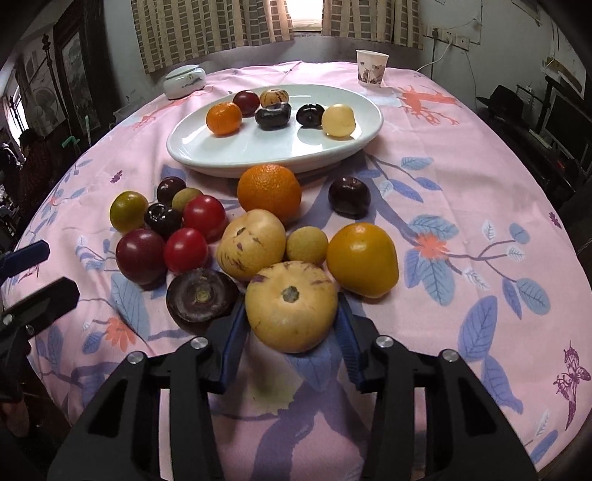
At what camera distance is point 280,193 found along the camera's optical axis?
0.142 metres

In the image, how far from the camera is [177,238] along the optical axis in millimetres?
131

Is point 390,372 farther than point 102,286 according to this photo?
No

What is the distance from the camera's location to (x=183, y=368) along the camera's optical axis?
0.196 feet

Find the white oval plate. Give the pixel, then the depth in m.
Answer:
[191, 151], 0.236 m

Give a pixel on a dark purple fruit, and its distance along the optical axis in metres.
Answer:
(201, 294), 0.114 metres

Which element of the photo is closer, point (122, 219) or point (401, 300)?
point (401, 300)

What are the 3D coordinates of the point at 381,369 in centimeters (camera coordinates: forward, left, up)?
(6.6, -3.0, -4.5)

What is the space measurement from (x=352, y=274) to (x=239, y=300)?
59 mm

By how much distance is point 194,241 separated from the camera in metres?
0.132

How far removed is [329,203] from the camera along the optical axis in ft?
0.589

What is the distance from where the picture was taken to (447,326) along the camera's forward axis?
0.105 m

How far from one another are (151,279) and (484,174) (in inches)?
12.89

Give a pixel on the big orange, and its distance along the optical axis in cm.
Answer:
[268, 193], 14.1 cm

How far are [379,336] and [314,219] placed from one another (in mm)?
105

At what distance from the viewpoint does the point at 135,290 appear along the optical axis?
135mm

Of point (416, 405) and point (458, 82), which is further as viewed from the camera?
point (458, 82)

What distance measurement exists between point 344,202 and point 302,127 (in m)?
0.151

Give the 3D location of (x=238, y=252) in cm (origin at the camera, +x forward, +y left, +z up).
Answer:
(11.6, 3.0, -0.6)

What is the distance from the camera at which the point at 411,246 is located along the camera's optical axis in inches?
5.72

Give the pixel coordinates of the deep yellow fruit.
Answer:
[362, 259]
